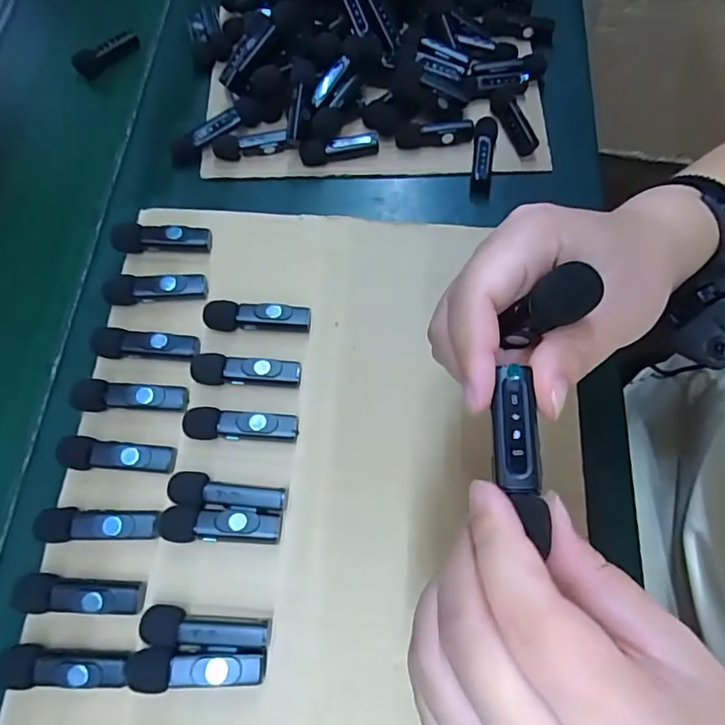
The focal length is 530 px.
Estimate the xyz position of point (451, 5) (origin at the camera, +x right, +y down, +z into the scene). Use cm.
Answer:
(8.3, -33.1, 48.8)

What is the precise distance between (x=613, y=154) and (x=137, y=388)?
0.503 m

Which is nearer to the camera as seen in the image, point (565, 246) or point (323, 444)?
point (565, 246)

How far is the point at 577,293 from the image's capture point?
0.608 feet

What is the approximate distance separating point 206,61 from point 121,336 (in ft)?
1.010

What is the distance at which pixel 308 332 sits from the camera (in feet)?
1.109

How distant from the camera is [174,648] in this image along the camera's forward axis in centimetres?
26.5

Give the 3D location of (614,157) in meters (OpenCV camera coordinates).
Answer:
(0.256, -0.209, 0.536)

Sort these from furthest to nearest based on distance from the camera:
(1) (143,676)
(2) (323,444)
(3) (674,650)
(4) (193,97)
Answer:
(4) (193,97)
(2) (323,444)
(1) (143,676)
(3) (674,650)

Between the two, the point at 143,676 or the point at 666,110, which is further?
the point at 666,110

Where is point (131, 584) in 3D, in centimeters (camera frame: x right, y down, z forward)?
(-12.2, 11.7, 27.9)

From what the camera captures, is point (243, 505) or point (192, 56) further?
point (192, 56)

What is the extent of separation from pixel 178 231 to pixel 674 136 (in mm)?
647

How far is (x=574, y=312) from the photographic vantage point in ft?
0.613

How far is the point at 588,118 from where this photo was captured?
458mm

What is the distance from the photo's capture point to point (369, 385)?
0.331 metres

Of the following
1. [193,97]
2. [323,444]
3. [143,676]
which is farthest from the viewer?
[193,97]

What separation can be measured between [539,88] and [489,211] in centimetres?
13.3

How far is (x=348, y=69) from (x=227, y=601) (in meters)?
0.408

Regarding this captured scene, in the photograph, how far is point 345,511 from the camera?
0.996ft

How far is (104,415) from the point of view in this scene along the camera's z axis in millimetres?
319

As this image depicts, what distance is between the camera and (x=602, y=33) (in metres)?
0.636

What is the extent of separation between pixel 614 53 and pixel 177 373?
651 millimetres
